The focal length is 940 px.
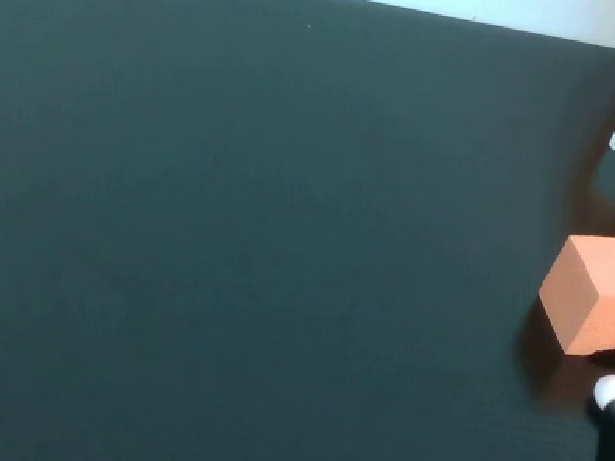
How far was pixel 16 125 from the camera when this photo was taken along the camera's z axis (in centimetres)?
43.3

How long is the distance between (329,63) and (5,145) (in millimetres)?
194

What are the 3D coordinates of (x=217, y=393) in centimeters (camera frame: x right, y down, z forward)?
(-3.3, 5.9, 34.2)

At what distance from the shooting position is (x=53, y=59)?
0.478 m

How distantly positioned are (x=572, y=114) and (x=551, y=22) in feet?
0.310

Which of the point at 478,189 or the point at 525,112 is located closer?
the point at 478,189

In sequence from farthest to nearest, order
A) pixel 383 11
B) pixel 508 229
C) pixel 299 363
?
pixel 383 11, pixel 508 229, pixel 299 363

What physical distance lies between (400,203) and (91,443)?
0.197 meters

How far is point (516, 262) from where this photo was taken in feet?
1.427

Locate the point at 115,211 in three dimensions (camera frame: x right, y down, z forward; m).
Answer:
(-0.082, -0.008, 0.403)

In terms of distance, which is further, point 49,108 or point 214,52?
point 214,52

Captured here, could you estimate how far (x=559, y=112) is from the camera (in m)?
0.547

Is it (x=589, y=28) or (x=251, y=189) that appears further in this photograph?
(x=589, y=28)

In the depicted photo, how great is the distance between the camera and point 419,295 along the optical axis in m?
0.405

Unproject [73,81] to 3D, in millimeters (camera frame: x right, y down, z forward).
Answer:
(-116, -74, 468)

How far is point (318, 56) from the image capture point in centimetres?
53.7

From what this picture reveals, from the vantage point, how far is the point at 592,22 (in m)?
0.614

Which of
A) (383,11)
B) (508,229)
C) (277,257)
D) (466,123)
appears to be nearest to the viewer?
(277,257)

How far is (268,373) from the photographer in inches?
13.95

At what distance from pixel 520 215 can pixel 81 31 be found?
0.818ft

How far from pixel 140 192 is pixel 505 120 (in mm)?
220

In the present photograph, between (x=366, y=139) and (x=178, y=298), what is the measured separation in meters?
0.156

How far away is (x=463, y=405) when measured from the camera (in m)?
0.363
